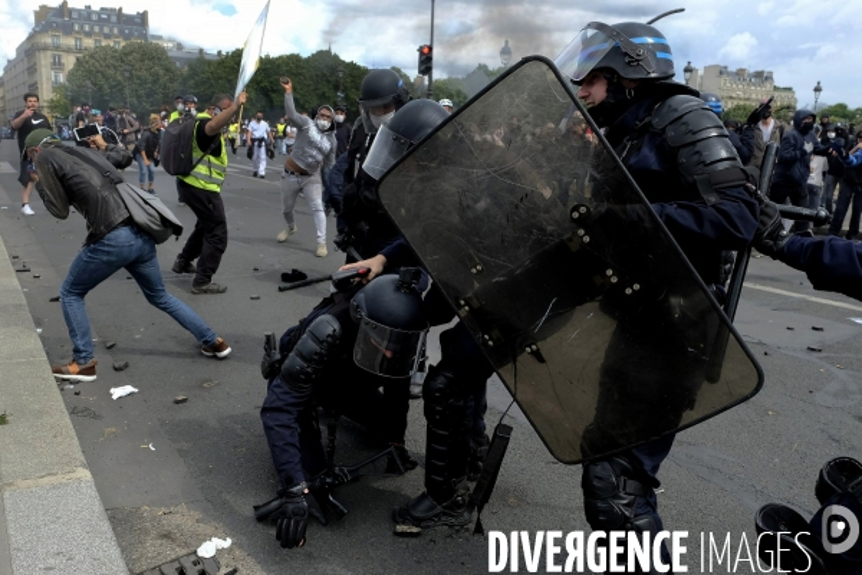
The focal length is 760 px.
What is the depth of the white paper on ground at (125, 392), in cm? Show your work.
Endpoints: (111, 398), (138, 389)
True span ≈ 15.7 cm
Apparent span = √((138 - 111)² + (398 - 389)²) = 28 px
Depth = focal length · true span / apparent span = 760 · 15.7 / 28 = 426.1 cm
